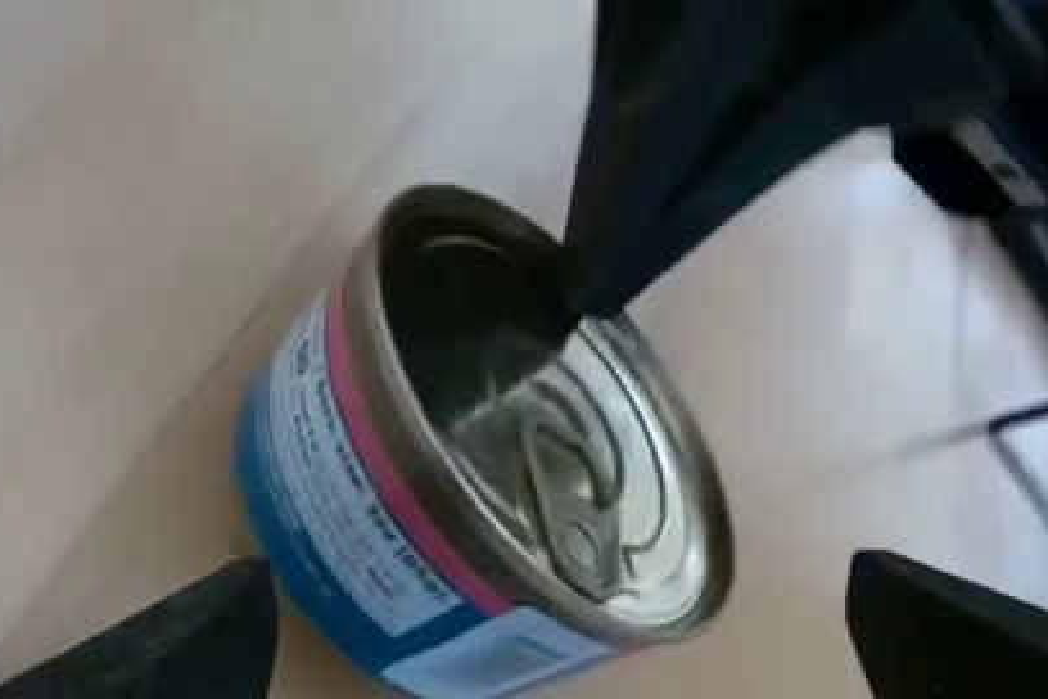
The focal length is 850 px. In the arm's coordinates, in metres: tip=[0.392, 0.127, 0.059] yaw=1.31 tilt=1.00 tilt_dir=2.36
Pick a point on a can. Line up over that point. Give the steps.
Can: pixel (479, 476)
Spot straight below the gripper: (392, 662)
Offset right in the image ≈ -0.001 m
Offset up in the image ≈ 0.024 m
Image right, in the arm's axes = (cos(yaw), sin(yaw)) = (cos(1.31), sin(1.31)) = (0.258, 0.966)
Image up, in the arm's axes = (-sin(yaw), cos(yaw)) = (-0.966, 0.258)
Move = offset right · image right + offset up · image up = -0.001 · (0.258, 0.966) + 0.024 · (-0.966, 0.258) = (-0.023, 0.005) m
New position = tip + move = (0.392, 0.127) + (-0.023, 0.005) = (0.369, 0.132) m
Length of the move = √((-0.023)² + 0.005²) = 0.024 m
Lined up before moving (within 0.02 m)? 0.024 ≥ 0.02, so no
